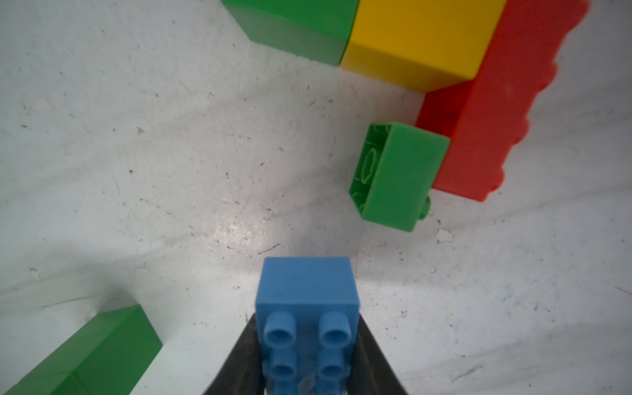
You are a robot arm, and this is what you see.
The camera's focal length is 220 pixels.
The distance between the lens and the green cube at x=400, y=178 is 74 millimeters.
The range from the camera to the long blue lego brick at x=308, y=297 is 72 millimeters.
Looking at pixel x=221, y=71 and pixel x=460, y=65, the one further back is pixel x=221, y=71.
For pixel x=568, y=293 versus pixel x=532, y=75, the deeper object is pixel x=568, y=293.
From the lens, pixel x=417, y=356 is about 133 millimeters away.
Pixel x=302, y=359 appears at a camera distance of 78 millimeters.
